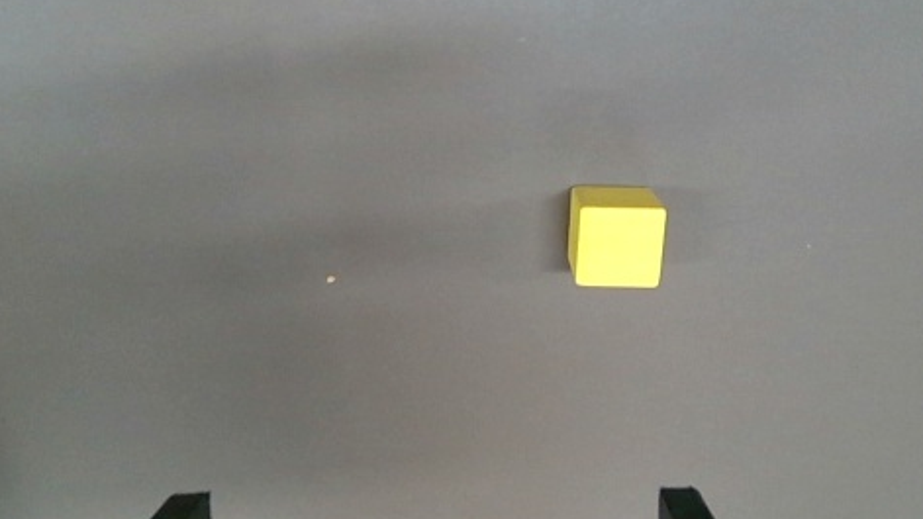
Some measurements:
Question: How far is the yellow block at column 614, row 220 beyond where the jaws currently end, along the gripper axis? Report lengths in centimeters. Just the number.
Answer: 28.1

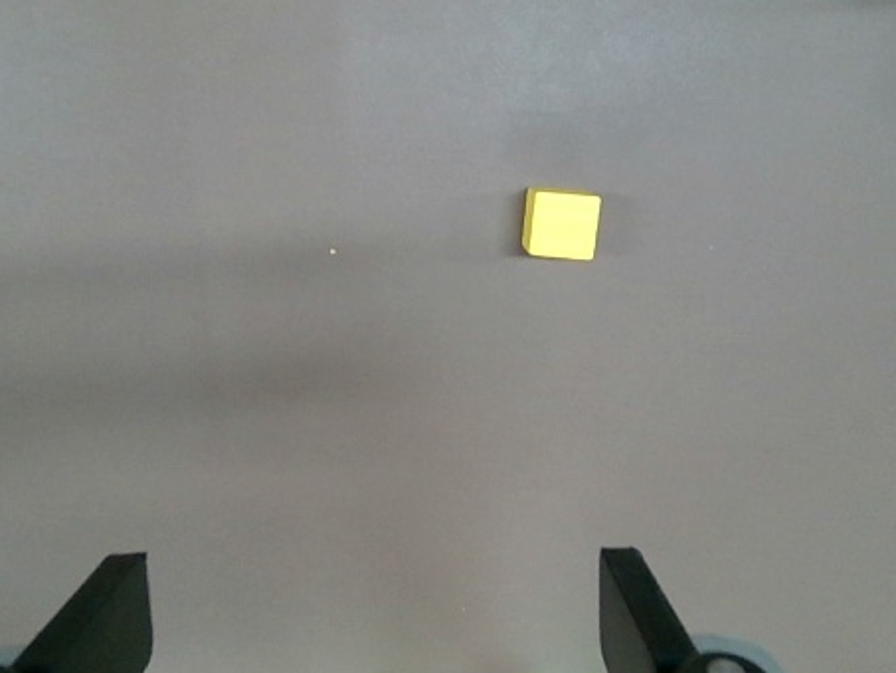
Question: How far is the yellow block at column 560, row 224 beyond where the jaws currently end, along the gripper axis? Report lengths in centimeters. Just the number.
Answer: 42.6

